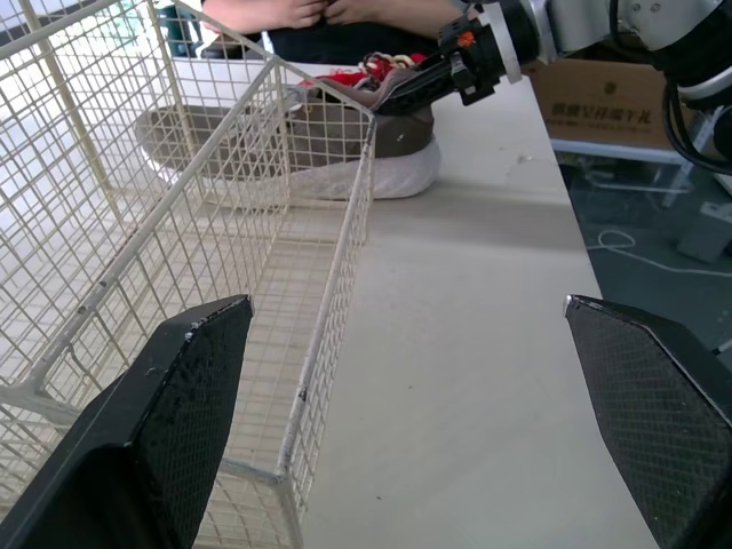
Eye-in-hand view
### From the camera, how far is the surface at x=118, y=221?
Around 36.2 centimetres.

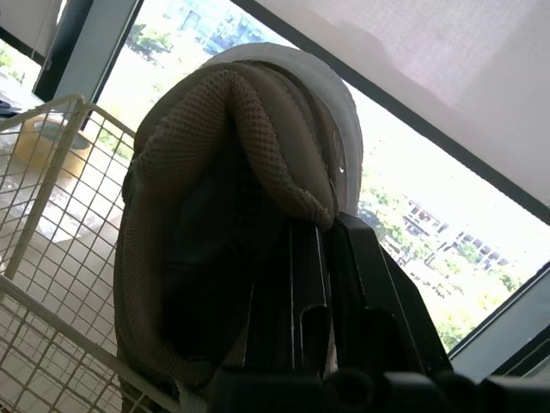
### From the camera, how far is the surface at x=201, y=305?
Around 10.2 centimetres.

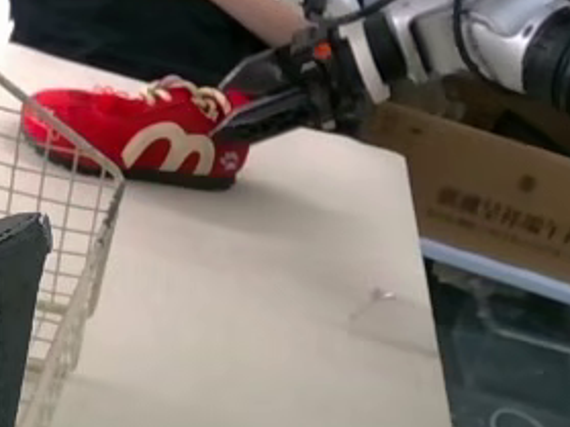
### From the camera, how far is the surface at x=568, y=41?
Around 45.3 centimetres.

